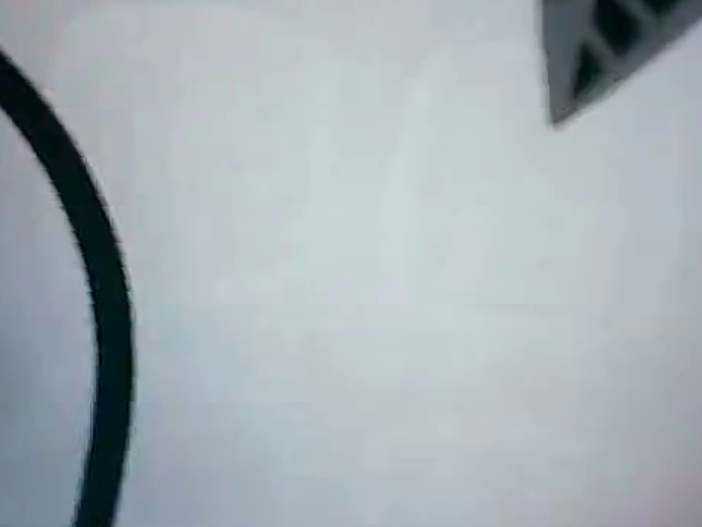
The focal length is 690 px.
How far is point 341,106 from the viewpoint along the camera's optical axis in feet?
0.903

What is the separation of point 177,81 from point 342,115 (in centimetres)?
6.6

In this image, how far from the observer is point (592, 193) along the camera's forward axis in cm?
28.9

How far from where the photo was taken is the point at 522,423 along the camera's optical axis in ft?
0.942

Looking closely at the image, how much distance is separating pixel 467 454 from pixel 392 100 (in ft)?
0.473

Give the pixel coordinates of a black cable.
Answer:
[110, 318]

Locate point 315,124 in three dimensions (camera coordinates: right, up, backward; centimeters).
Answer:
(-1.4, 5.5, -27.4)

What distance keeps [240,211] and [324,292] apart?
1.83 inches

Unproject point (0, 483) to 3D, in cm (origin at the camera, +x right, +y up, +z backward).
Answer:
(-13.4, -8.4, -25.8)

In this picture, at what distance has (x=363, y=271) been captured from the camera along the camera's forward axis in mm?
279

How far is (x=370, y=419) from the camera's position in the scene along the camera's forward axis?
280 mm

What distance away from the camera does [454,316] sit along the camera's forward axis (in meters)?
0.283

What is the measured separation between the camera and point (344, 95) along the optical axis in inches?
10.83

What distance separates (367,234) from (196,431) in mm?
103

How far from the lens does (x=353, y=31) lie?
0.900 feet
